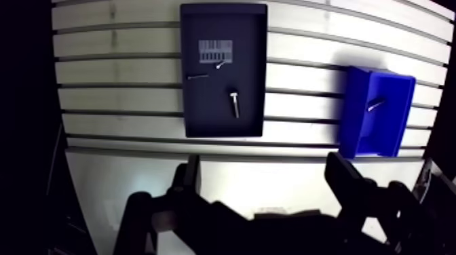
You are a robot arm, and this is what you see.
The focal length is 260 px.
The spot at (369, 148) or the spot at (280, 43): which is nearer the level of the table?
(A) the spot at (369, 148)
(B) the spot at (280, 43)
B

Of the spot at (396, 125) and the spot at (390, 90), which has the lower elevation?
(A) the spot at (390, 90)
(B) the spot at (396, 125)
A

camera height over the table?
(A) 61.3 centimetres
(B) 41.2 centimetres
B

